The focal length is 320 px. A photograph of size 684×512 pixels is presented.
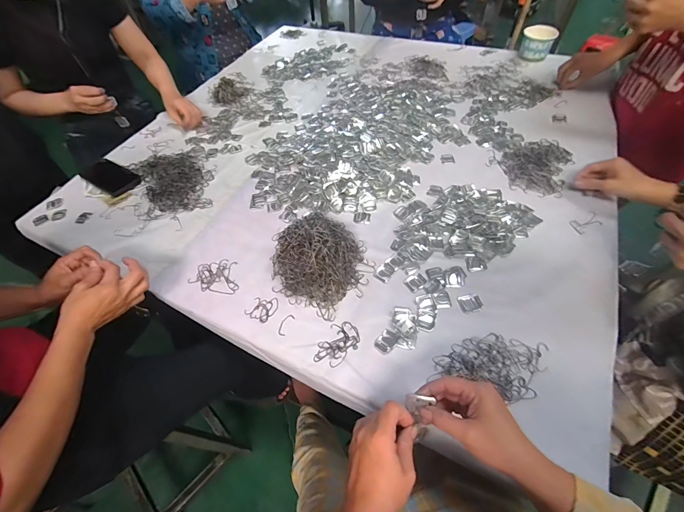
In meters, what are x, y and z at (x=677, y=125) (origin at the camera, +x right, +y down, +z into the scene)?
(0.763, -0.297, 0.738)

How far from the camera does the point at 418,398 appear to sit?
1.211 ft

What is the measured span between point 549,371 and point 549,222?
30.5 centimetres

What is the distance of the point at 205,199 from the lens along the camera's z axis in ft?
2.458

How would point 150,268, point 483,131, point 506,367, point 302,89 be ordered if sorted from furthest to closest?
point 302,89
point 483,131
point 150,268
point 506,367

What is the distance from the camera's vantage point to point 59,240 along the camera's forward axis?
2.320 feet

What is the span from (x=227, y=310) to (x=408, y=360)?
1.059 feet

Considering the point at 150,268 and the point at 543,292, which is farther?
the point at 150,268

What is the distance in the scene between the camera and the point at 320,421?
0.890 m

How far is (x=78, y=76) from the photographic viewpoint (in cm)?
90.1

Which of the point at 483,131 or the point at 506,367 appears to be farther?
the point at 483,131

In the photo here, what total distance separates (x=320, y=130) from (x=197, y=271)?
0.491m

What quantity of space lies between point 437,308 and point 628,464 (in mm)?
425

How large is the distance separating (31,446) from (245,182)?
0.590 metres

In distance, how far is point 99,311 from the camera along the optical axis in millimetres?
467

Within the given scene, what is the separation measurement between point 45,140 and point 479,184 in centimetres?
126.9

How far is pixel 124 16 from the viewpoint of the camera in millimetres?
921

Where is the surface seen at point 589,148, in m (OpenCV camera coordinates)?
(0.577, -0.251, 0.755)

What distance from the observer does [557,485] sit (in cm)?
29.8

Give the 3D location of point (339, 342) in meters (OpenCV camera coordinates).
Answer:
(-0.005, 0.142, 0.521)

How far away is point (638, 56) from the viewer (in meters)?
0.756

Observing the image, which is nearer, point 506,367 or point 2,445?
point 2,445

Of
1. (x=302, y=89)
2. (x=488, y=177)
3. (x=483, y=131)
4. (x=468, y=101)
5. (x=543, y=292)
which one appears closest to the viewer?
(x=543, y=292)
